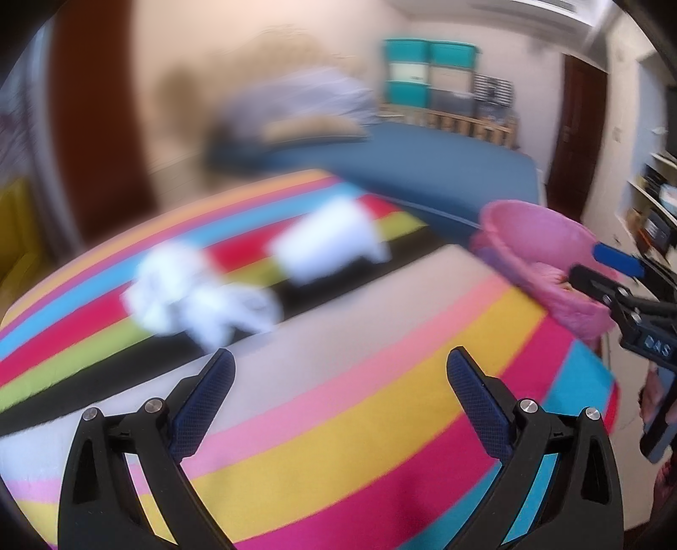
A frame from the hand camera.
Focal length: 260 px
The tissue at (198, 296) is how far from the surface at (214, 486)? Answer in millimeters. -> 126 mm.
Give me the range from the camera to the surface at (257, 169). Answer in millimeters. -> 1216 mm.
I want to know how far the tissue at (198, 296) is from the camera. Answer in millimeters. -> 162 mm.
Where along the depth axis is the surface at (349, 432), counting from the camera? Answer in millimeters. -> 132 mm.
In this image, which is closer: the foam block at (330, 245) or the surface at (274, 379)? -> The surface at (274, 379).
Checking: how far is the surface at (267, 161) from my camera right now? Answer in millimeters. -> 1143 mm.
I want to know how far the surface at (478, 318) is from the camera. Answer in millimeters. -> 193 mm.
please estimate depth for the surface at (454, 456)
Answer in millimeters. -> 115 mm.
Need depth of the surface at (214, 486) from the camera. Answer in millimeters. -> 100 mm.
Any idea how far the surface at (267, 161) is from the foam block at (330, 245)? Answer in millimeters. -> 1140 mm.
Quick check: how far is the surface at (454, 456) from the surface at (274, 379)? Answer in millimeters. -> 122 mm.
